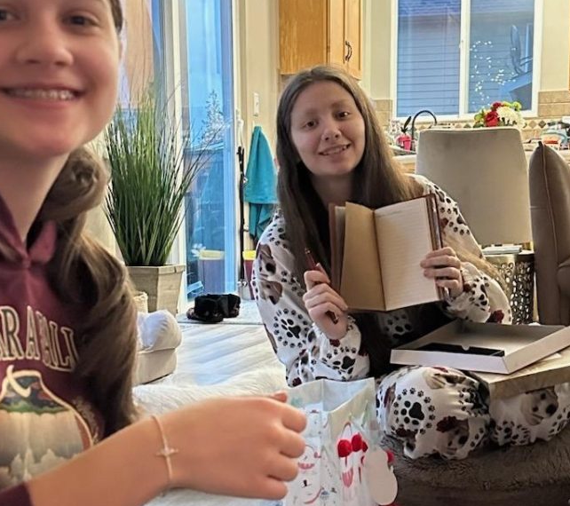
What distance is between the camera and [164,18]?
13.1 ft

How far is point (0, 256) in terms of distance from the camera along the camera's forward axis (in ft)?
2.24

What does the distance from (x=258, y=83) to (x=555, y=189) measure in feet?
8.41

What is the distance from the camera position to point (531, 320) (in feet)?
8.92

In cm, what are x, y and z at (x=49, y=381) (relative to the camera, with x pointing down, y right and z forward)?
(11, -20, 71)

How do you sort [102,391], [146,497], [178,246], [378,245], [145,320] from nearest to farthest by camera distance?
[146,497], [102,391], [378,245], [145,320], [178,246]

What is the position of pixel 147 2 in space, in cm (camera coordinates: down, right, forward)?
(-121, -66, 391)

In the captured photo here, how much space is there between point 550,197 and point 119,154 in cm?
148

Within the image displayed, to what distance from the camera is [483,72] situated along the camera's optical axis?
624cm

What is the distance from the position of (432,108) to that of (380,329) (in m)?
4.85

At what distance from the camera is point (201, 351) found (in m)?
3.13

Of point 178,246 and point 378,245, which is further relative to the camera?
point 178,246

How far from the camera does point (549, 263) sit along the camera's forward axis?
2.67m

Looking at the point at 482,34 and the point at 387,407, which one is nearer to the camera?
the point at 387,407

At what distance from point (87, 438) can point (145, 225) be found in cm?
226

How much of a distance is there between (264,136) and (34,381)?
157 inches

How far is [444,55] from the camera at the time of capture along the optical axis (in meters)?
6.31

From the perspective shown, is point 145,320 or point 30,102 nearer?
point 30,102

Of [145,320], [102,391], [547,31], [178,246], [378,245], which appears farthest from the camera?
[547,31]

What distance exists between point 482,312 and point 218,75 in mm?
3224

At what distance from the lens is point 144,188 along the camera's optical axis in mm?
2919

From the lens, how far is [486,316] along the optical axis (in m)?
1.75

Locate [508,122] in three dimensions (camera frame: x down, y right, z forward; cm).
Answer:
(-53, 91, 335)
